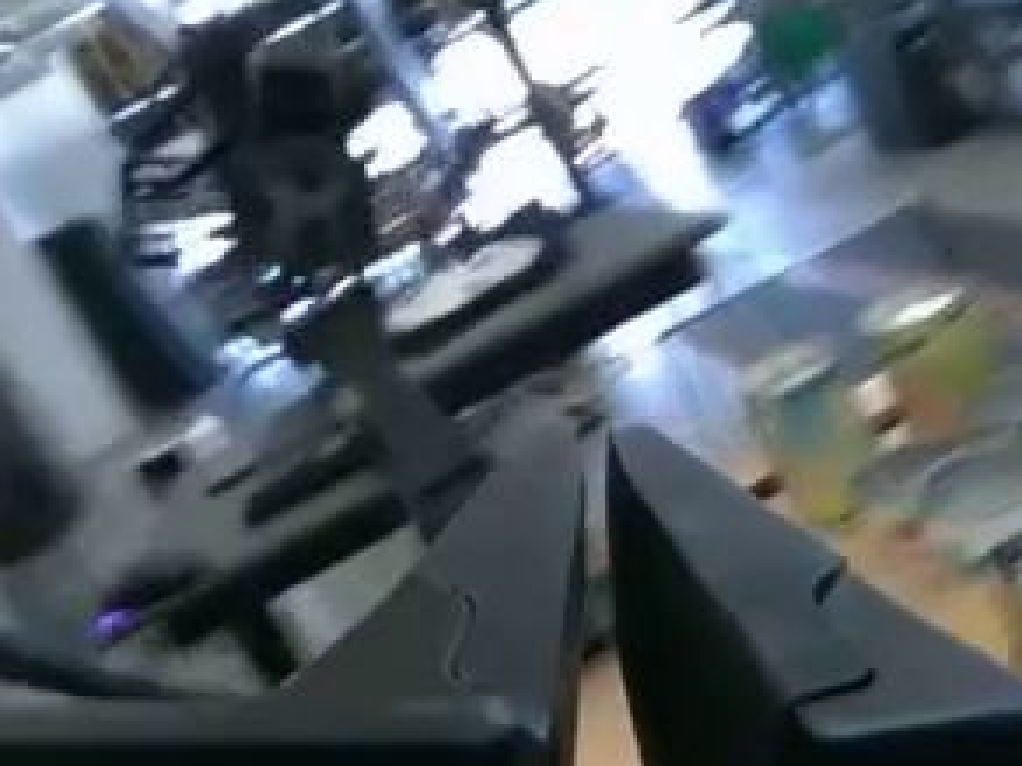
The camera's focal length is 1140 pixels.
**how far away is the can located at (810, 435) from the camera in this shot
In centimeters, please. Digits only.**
66.0

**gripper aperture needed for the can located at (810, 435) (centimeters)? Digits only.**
5.8

